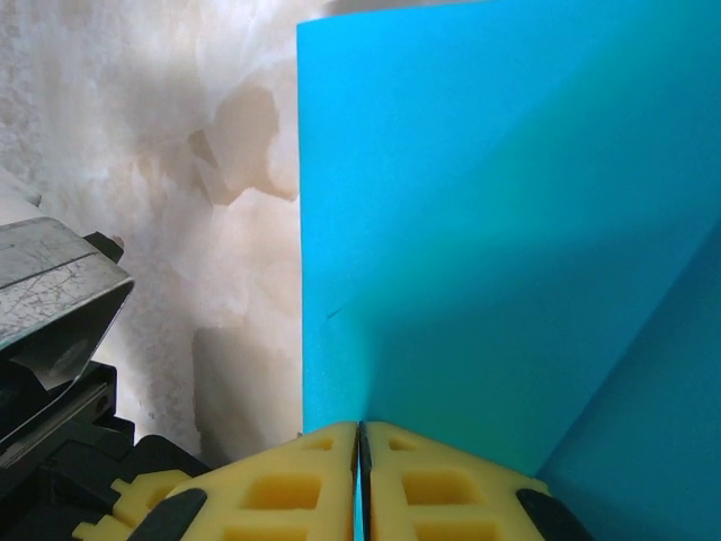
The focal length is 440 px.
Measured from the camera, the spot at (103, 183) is 6.8 in away.
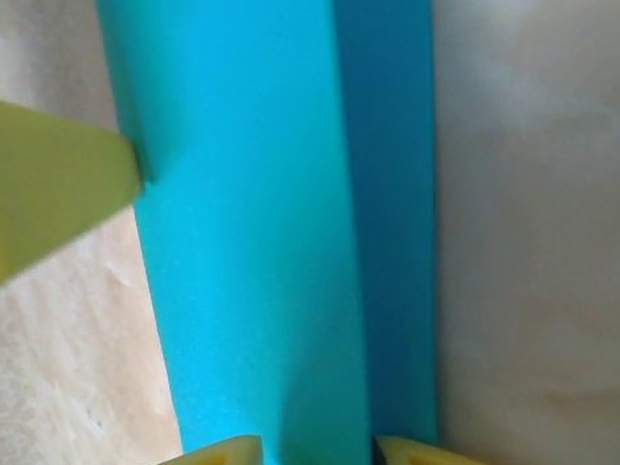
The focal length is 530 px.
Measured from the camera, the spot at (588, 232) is 2.7 in away.
